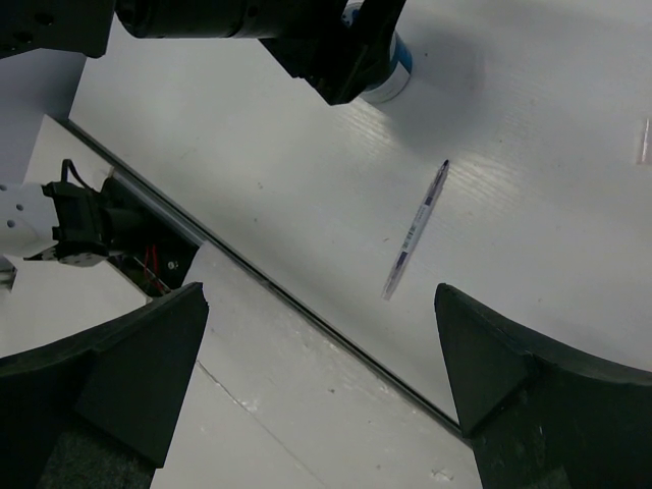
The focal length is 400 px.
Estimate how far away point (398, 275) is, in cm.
39.1
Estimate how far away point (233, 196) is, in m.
0.482
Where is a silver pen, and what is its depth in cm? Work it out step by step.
Location: (435, 187)
Endpoints: (385, 299), (448, 160)
Span in the image = √((448 − 385)² + (299 − 160)²) = 153 px
Real span ≈ 14.6 cm
Distance = focal length × real span / span in the image = 400 × 14.6 / 153 = 38.2 cm
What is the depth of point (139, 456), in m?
0.100
